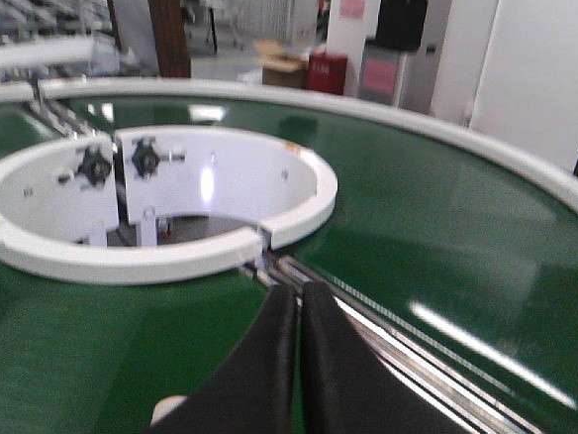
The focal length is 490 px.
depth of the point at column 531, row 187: 108.8 centimeters.
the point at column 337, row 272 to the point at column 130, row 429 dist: 36.0 centimeters.
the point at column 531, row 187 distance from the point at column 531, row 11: 255.2 centimeters.
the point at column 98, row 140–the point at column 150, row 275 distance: 52.2 centimeters.
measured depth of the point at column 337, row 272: 73.1 centimeters.
